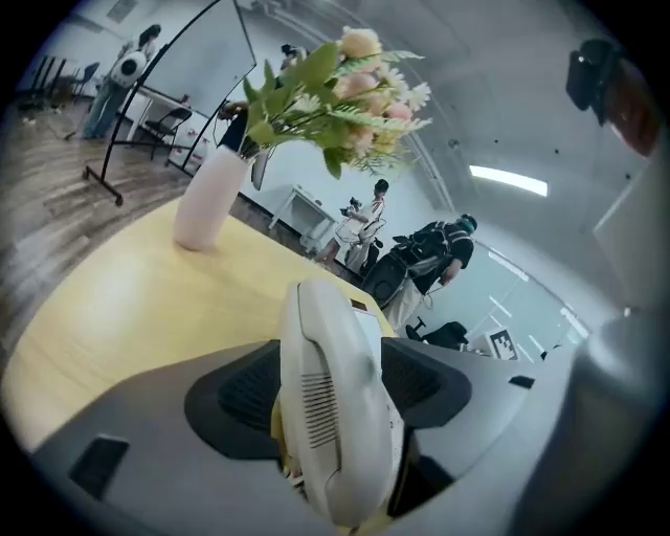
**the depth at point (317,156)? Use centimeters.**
251.7 centimeters

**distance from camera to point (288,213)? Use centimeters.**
293.9 centimeters

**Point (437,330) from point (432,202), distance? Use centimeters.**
300.2 centimeters

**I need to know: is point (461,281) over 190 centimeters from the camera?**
yes

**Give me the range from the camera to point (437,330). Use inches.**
94.7 inches

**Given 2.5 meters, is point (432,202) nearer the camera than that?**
no

